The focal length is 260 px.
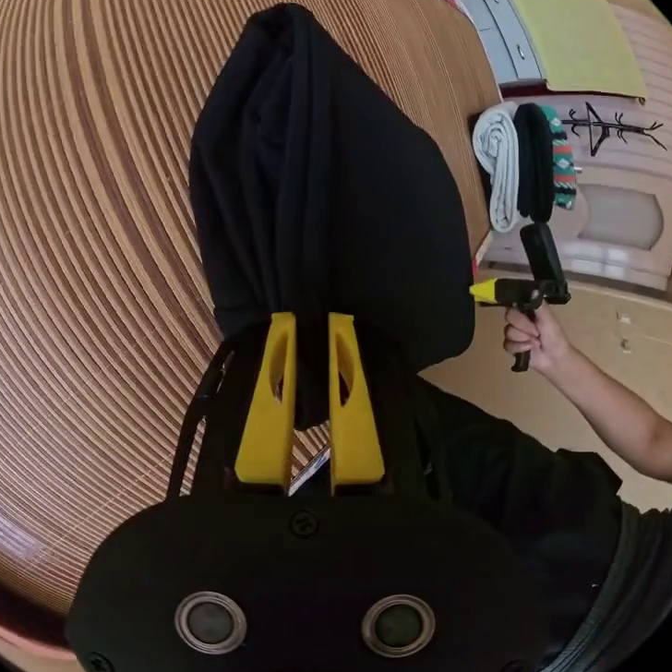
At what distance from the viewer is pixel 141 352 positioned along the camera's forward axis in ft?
0.560

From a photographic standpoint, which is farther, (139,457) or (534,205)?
(534,205)

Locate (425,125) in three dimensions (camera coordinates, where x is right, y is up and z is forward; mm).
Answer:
(162, 359, 345)

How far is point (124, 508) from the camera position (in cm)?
17.9

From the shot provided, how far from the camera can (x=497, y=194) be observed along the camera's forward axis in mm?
587

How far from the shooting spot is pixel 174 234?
0.163m

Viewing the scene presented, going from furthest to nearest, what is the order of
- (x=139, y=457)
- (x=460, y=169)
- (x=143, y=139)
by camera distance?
(x=460, y=169) > (x=139, y=457) > (x=143, y=139)

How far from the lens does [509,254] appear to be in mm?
2596

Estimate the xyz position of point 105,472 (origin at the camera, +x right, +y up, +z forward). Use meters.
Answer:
(-0.211, -0.133, 0.163)

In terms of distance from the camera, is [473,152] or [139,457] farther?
[473,152]

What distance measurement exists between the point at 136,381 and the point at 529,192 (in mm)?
886

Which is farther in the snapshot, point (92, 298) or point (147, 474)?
point (147, 474)

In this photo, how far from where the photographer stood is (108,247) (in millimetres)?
132

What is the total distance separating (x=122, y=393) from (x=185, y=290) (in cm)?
10.4

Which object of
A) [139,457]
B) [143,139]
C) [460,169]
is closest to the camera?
[143,139]

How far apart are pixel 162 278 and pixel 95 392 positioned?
0.110 m

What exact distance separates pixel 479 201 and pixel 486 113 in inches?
9.35

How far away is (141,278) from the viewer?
0.510 ft

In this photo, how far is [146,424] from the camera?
7.38 inches

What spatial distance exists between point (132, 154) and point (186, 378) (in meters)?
0.188

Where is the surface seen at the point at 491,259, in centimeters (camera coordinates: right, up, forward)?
(191.7, 89.6, 278.9)

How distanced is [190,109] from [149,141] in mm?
45

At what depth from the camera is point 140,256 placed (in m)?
0.151
